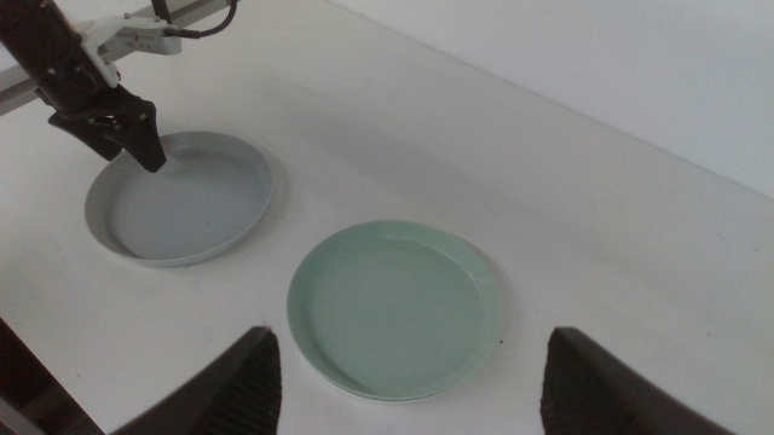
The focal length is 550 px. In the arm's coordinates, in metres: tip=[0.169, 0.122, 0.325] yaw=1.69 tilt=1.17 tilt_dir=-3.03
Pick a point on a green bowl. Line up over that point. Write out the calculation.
Green bowl: at (393, 307)
Where the gripper would land: below the image
Gap right in the image ≈ 0.000 m
Gap up in the image ≈ 0.240 m
Image right, in the arm's axes = (cos(yaw), sin(yaw)) = (cos(1.69), sin(1.69)) = (-0.119, 0.993)
Image up, in the arm's axes = (-sin(yaw), cos(yaw)) = (-0.993, -0.119)
Move = gap right * image right + gap up * image up = 0.000 * (-0.119, 0.993) + 0.240 * (-0.993, -0.119) = (-0.238, -0.029) m
Goal = tip + move = (0.169, 0.122) + (-0.238, -0.029) = (-0.069, 0.093) m
Length of the move = sqrt((-0.238)^2 + (-0.029)^2) = 0.240 m
Lined up to begin with (within 0.02 m)? 0.240 >= 0.02, so no
